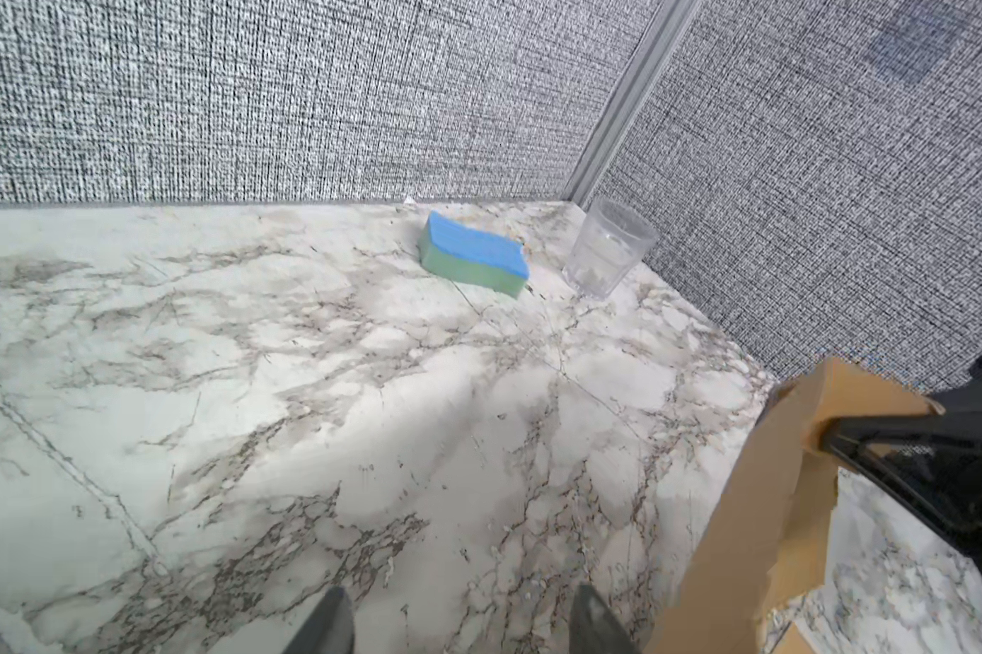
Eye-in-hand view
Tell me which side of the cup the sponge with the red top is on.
The sponge's top is blue, not red, and it is to the left of the cup.

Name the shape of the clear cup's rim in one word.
Round

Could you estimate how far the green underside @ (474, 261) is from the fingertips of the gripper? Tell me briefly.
The straight-line distance between the gripper tips and the green underside @ (474, 261) is 0.402 meters.

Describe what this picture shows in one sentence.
A two-tone sponge and a clear plastic cup sit on a marble-patterned surface bordered by grey textured panels, while a black gripper at the right holds a piece of brown cardboard.

